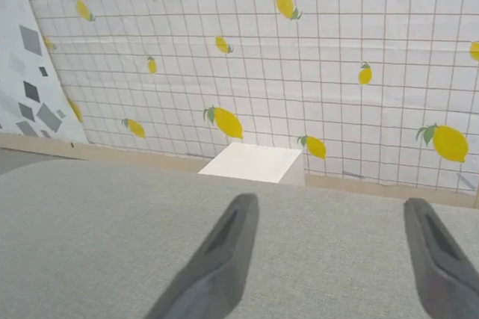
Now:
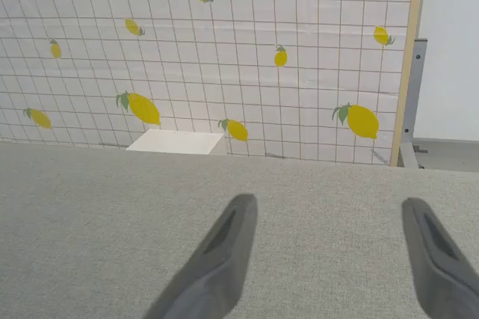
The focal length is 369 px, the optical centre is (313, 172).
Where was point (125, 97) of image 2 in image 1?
[211, 111]
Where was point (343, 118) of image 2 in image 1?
[428, 139]
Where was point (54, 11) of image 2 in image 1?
[152, 30]
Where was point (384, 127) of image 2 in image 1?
[474, 150]
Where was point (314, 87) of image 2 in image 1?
[398, 105]
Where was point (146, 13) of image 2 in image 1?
[235, 31]
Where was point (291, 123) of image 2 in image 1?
[372, 142]
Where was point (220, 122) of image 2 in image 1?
[300, 139]
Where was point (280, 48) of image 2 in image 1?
[365, 65]
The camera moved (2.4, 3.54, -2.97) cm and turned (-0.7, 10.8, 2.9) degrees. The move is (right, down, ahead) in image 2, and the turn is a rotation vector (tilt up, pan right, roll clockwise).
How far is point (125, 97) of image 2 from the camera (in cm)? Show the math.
In image 1: (211, 111)
Lens distortion: small
With the camera's turn undone = (211, 111) rotated by (0.7, -10.8, -2.9) degrees = (127, 109)
Shift in y = 109 - 97 = 12 px
Pixels from centre = 109 - 172 = -63 px
Depth = (focal length · move down - pixels from centre · move ahead) / shift = (369 · 3.54 - (-63) · (-2.97)) / 12 = (1306.26 - 187.11) / 12 = 1119.15 / 12 = 93.3 cm
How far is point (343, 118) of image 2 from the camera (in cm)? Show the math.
In image 1: (428, 139)
Lens distortion: small
With the camera's turn undone = (428, 139) rotated by (0.7, -10.8, -2.9) degrees = (353, 132)
Shift in y = 132 - 118 = 14 px
Pixels from centre = 132 - 172 = -40 px
Depth = (focal length · move down - pixels from centre · move ahead) / shift = (369 · 3.54 - (-40) · (-2.97)) / 14 = (1306.26 - 118.8) / 14 = 1187.46 / 14 = 84.8 cm
